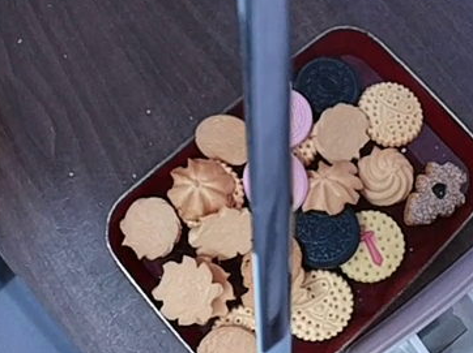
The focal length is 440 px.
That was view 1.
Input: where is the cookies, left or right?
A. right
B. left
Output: A
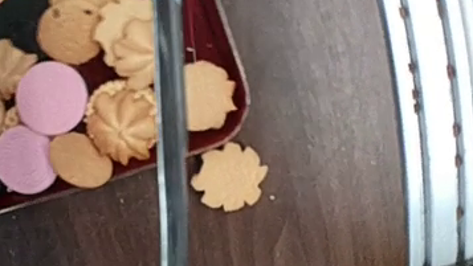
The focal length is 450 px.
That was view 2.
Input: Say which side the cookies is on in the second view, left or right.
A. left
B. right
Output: A
